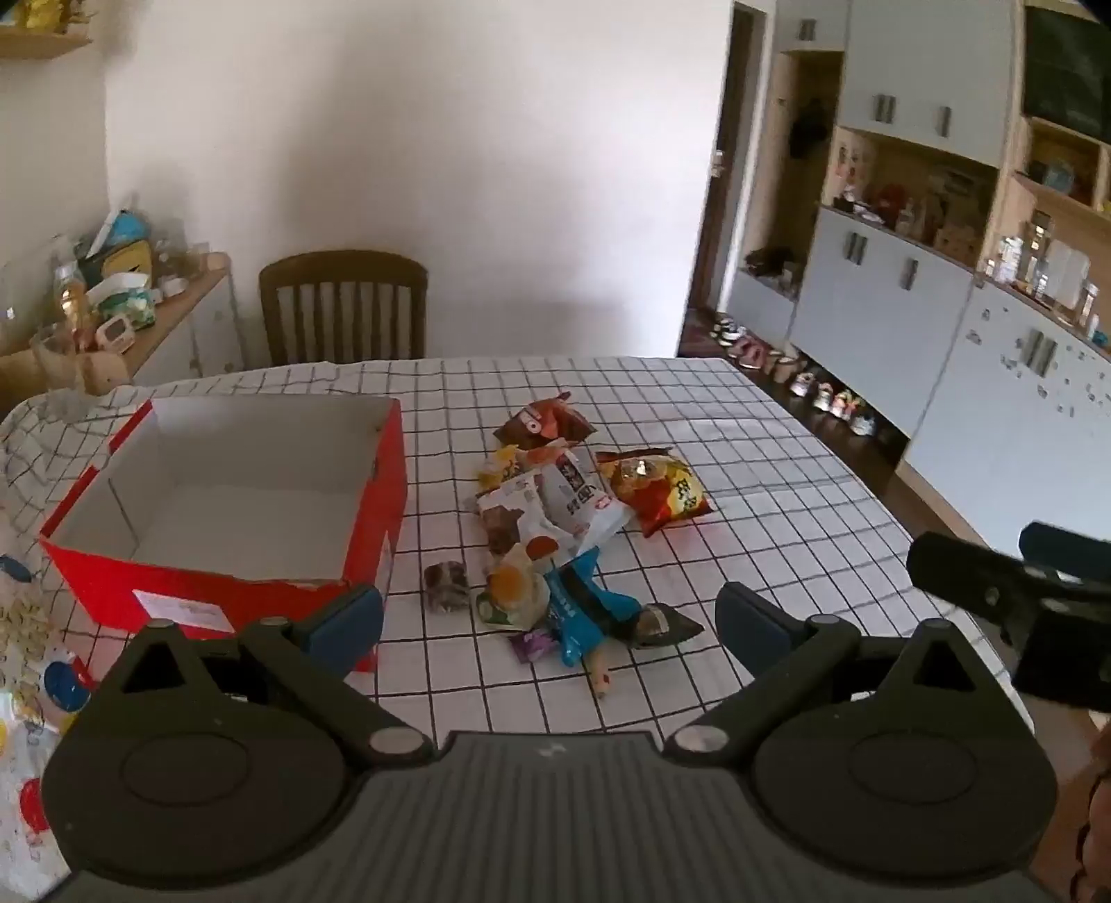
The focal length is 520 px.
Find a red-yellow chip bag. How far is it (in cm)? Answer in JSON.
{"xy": [657, 484], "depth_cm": 45.3}
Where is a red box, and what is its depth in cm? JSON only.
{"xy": [226, 512], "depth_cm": 43.1}
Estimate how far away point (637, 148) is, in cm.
114.5
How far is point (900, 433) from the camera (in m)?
1.989
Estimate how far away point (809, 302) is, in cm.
236.3
